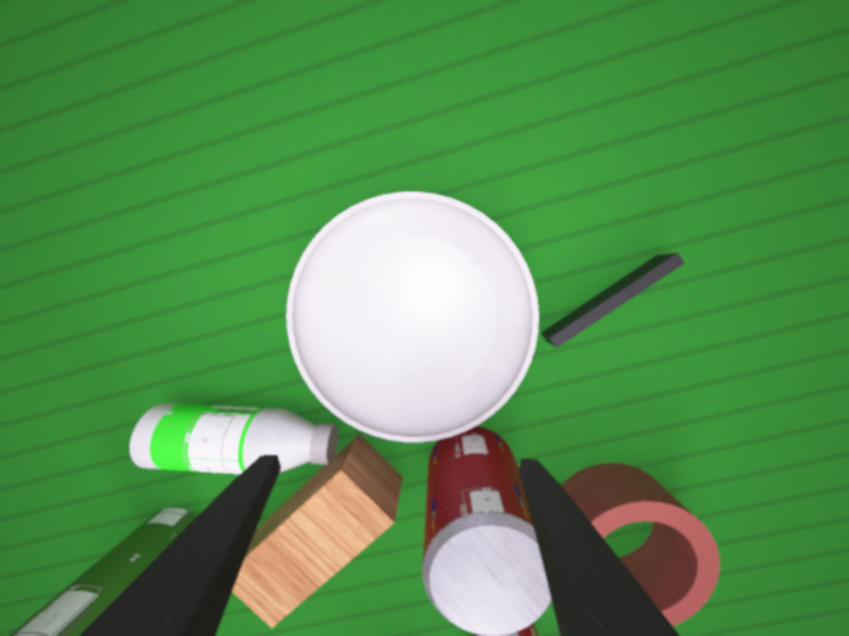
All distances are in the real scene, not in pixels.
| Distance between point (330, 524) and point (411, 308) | 170 mm |
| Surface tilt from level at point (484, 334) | 0 deg |
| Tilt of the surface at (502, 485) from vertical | 0 deg |
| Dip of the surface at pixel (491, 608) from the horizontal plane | 0 deg |
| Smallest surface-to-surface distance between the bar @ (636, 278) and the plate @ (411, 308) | 10 mm |
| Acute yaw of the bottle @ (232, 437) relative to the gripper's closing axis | 1 deg |
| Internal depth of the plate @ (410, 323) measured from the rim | 20 mm |
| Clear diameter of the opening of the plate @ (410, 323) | 183 mm |
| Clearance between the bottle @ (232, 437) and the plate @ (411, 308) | 9 mm |
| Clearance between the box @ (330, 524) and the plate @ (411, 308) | 16 mm |
